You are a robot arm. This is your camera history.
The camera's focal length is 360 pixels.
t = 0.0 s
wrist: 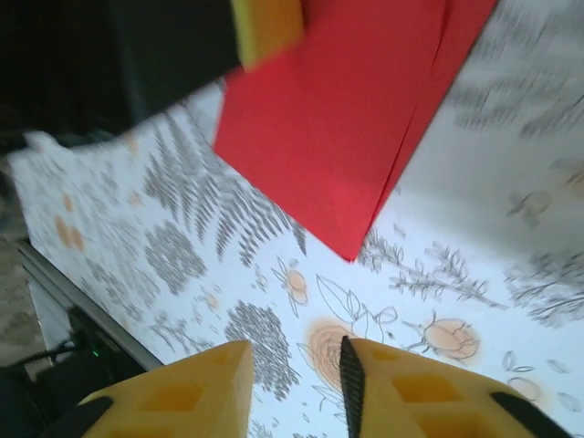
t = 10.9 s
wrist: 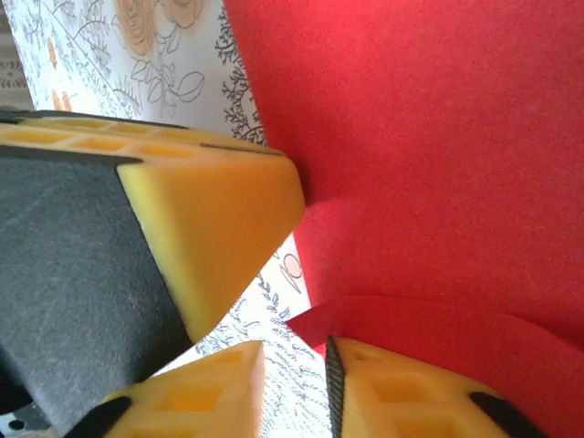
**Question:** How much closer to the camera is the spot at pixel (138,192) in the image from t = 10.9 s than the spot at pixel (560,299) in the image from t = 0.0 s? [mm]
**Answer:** 49 millimeters.

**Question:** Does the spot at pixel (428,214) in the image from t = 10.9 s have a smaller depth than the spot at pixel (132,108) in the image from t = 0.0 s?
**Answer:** Yes.

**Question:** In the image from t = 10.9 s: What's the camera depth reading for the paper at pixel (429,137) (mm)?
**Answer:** 60 millimeters.

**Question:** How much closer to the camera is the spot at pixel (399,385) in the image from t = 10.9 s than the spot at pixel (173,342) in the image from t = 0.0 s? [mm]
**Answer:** 217 millimeters.

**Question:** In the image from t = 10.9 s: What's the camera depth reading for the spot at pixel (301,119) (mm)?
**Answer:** 82 millimeters.

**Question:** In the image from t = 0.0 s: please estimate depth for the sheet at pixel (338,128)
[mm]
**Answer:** 137 millimeters.

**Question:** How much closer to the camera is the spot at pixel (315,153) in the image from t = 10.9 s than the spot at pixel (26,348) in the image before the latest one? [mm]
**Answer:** 543 millimeters.

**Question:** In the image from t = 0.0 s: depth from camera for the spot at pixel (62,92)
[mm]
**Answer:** 93 millimeters.

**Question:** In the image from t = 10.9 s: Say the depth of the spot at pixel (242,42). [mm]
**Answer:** 90 millimeters.

